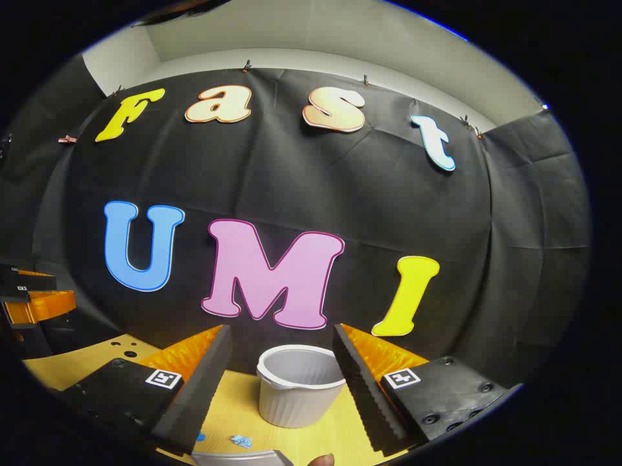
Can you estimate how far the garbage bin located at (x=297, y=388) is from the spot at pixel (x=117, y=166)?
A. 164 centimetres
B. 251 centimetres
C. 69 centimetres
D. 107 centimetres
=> D.
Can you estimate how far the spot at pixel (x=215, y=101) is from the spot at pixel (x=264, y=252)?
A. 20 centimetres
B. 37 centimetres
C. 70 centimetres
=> C.
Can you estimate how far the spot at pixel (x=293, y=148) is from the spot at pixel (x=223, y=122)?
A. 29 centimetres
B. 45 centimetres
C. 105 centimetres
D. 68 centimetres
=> A.
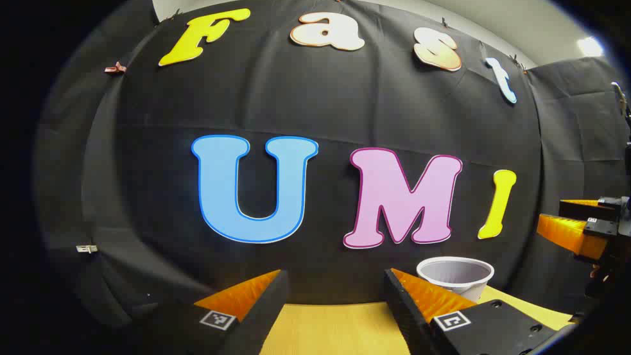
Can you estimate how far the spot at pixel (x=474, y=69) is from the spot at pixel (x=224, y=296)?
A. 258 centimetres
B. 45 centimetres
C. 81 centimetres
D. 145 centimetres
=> C.
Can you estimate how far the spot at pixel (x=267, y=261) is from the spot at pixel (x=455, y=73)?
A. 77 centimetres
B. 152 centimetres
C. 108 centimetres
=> A.
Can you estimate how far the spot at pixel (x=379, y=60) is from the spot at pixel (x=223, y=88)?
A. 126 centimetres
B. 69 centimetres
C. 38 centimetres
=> C.
